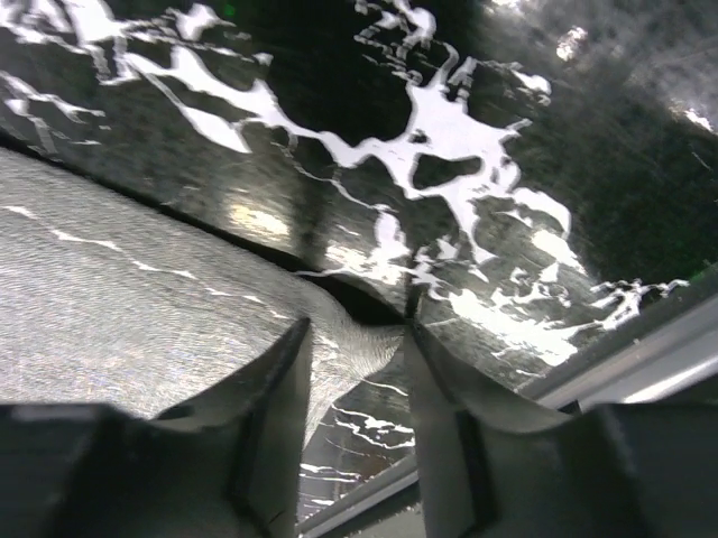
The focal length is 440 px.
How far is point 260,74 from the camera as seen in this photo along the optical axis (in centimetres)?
9.4

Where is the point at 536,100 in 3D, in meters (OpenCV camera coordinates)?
(0.038, -0.038, 0.096)

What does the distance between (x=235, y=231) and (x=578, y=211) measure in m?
0.09

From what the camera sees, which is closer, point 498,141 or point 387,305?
point 498,141

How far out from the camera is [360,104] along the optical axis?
0.322ft

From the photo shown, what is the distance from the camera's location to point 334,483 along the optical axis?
256 mm

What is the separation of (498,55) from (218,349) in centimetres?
13.2

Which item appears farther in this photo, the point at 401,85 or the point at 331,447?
the point at 331,447

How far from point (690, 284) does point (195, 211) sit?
0.492ft

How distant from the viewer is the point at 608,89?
0.310ft

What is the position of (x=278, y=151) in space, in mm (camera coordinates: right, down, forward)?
(-21, -30, 107)

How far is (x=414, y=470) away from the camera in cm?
6.5

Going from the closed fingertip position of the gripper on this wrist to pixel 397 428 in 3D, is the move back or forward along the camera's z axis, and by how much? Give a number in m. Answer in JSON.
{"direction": "back", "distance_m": 0.054}

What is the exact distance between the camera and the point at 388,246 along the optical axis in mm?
127

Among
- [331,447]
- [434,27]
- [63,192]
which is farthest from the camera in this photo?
[331,447]

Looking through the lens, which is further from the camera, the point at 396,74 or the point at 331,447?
the point at 331,447

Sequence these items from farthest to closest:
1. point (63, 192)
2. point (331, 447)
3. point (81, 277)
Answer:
point (331, 447) > point (81, 277) > point (63, 192)

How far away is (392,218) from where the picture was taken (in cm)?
12.0

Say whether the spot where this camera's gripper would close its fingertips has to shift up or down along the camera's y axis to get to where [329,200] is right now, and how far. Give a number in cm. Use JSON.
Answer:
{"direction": "up", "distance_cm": 3.9}

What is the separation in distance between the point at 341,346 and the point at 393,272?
1.50 inches

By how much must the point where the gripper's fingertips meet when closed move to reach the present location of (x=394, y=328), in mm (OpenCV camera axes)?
(12, 0, 2)

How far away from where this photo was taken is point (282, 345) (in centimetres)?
12.5

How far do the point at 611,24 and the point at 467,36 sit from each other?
0.093 ft

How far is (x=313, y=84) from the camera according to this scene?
0.10 meters

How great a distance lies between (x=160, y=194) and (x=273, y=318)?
55 mm

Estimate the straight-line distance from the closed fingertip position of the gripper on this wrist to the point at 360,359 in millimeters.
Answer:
17

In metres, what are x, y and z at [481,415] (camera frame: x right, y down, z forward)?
(0.019, 0.023, 0.071)
